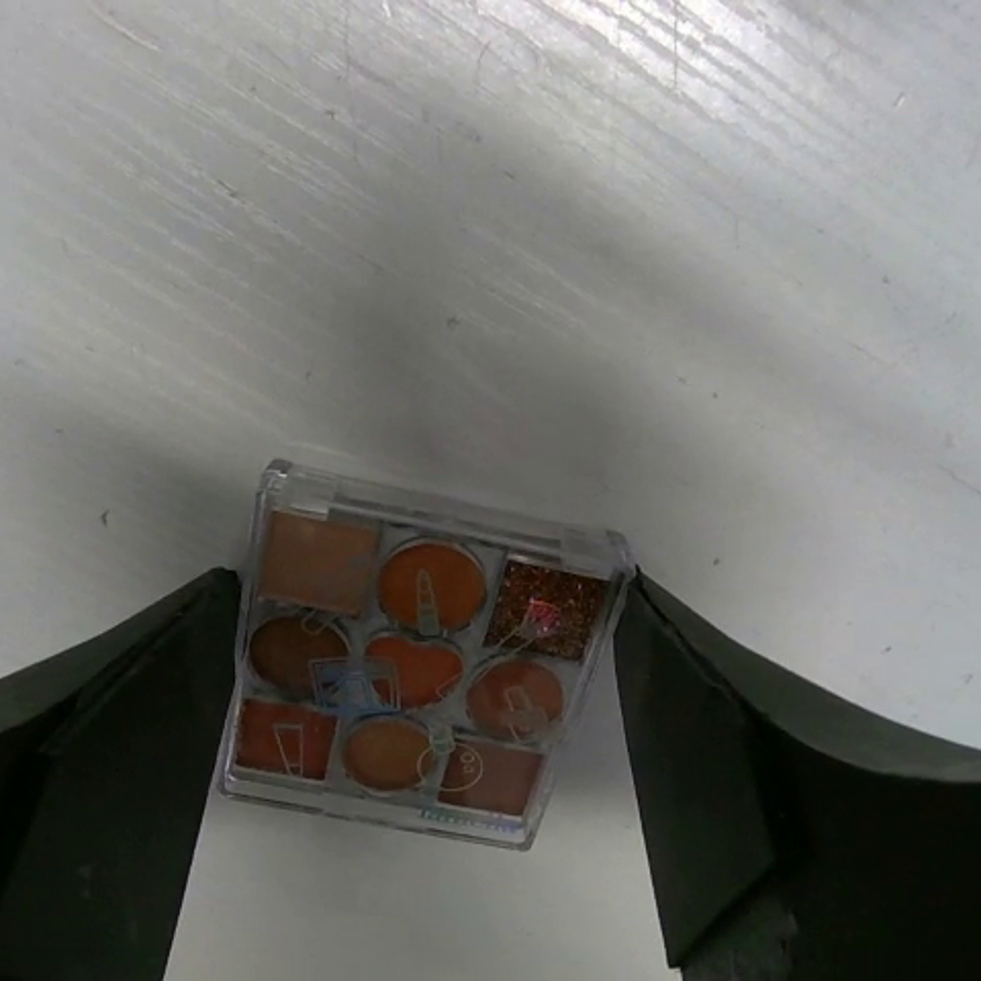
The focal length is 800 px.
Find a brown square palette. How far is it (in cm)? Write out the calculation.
Pixel: (424, 634)
Edge pixels: (243, 625), (580, 697)
Size in the image = √((580 - 243)² + (697 - 625)²) = 345 px
Physical size ≈ 6.5 cm
Distance = focal length · physical size / size in the image = 800 · 6.5 / 345 = 15.1 cm
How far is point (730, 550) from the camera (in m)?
0.144
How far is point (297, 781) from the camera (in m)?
0.162
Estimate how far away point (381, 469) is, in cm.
13.8
